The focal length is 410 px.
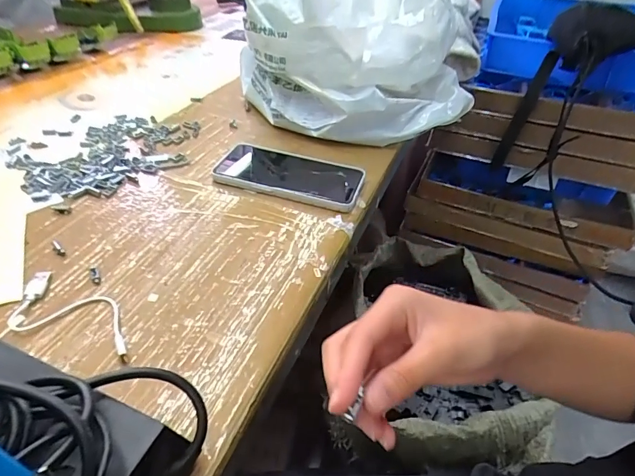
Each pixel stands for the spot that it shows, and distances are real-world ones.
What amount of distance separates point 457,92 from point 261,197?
32.8 cm

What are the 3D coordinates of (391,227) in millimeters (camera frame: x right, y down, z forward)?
(214, -30, 1176)

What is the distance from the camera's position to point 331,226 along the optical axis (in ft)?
1.382

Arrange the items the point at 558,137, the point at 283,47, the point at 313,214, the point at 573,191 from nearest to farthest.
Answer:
the point at 313,214 < the point at 283,47 < the point at 558,137 < the point at 573,191

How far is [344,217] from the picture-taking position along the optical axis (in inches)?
17.06

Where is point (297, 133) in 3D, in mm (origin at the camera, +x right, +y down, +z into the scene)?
(-27, -142, 556)

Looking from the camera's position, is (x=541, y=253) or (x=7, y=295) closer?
(x=7, y=295)

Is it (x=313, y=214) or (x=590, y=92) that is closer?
(x=313, y=214)

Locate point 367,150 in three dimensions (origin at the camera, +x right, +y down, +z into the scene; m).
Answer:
(0.066, -0.117, 0.544)

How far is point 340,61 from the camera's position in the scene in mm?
497

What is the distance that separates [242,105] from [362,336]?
0.514 m

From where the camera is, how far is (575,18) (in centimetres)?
76.0

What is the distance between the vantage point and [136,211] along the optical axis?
16.76 inches

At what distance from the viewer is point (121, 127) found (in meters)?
0.543

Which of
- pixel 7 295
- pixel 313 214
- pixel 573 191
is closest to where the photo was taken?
pixel 7 295

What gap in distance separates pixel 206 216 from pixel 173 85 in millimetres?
398

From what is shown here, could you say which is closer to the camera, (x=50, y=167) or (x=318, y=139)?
(x=50, y=167)

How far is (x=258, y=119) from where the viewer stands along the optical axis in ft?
1.925

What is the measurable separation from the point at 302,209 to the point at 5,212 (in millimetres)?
298

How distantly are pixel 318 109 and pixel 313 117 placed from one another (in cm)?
1.4

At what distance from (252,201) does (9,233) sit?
231 mm

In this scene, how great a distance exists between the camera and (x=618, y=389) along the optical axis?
1.015ft

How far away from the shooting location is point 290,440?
0.930 metres
